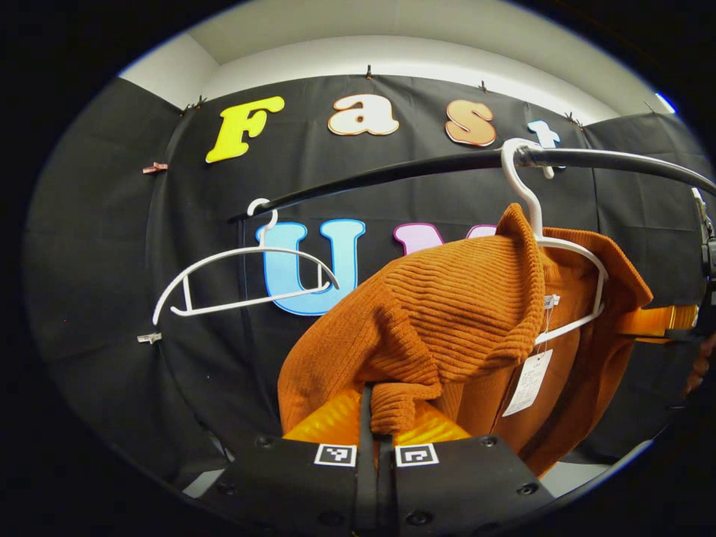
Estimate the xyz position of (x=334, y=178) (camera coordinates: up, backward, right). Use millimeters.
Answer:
(318, -695, -77)

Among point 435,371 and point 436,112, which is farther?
point 436,112

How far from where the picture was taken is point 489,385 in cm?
16.7

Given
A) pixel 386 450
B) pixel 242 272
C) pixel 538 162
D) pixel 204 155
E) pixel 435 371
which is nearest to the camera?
pixel 386 450

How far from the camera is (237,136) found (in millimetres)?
672

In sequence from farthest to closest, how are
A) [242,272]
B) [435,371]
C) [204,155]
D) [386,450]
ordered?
[204,155], [242,272], [435,371], [386,450]

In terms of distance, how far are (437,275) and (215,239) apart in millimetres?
786

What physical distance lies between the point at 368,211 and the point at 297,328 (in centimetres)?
44.5

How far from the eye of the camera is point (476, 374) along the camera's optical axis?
0.079m

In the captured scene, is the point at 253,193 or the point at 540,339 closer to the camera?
the point at 540,339

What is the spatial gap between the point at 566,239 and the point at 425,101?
2.907ft

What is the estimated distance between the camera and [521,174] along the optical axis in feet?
2.223

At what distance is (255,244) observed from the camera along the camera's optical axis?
2.249 feet

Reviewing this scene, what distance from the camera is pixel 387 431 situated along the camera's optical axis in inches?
2.94

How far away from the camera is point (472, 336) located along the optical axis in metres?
0.086

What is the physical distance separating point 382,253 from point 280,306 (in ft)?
1.145

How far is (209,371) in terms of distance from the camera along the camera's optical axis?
0.713 m

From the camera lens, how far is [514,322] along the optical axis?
0.082 metres

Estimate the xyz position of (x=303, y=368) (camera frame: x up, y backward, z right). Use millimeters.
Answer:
(-67, -128, -34)

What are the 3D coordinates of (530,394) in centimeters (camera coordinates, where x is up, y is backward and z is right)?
(-15.7, -17.4, 18.6)

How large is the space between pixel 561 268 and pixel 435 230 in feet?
1.655

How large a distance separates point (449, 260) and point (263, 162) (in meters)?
0.785
